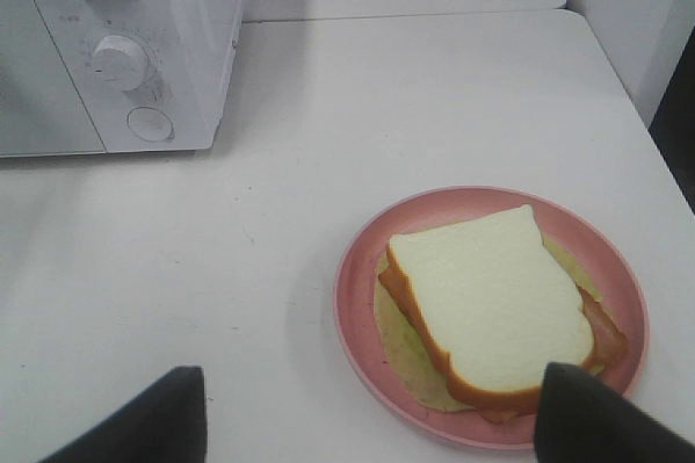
**Which direction and how far sideways to align the fingertips with the round pink plate near (362,335)?**
Left by 0.1 cm.

**how far is the round pink plate near (362,335) in front of gripper along the direction its pointing**
About 25.3 cm.

**left/right distance from the fingertips to the sandwich near (487,302)**
Right by 7.8 cm.

**Forward distance along the gripper's axis, fingertips to the sandwich near (487,302)?**
About 22.7 cm.

